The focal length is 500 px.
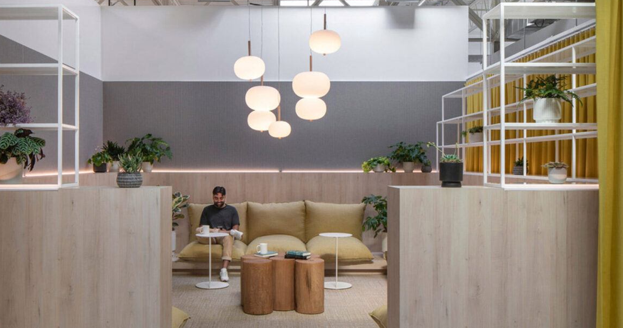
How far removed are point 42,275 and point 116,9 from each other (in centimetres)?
601

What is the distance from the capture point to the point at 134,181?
2.87 m

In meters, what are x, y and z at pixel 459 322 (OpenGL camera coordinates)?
(0.84, -0.91, -2.93)

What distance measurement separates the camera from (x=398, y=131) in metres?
8.05

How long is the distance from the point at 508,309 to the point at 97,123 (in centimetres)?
652

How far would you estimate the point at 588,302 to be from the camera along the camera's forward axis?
9.68 feet

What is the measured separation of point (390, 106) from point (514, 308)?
17.7 ft

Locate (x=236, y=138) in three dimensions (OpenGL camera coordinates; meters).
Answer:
(-1.18, 0.40, -7.90)

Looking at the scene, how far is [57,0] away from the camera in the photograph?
579 cm

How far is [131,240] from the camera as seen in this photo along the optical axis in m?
2.75

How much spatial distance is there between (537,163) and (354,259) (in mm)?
2556

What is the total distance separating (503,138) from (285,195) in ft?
16.0

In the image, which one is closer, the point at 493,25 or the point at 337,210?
the point at 337,210

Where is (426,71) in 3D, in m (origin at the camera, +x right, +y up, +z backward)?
(1.79, 1.46, -8.04)

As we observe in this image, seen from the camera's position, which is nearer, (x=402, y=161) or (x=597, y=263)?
(x=597, y=263)

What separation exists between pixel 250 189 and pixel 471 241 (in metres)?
5.04

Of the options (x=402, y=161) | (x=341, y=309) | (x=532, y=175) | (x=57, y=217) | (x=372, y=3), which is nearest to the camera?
(x=57, y=217)

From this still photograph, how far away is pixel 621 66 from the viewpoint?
8.78ft

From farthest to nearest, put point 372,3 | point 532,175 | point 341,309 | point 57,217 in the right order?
point 372,3 > point 532,175 > point 341,309 > point 57,217

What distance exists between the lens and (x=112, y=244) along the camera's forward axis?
2.75 m

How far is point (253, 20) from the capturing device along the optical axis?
786 centimetres

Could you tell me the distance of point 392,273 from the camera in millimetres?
3119

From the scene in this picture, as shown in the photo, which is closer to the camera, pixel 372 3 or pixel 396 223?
pixel 396 223
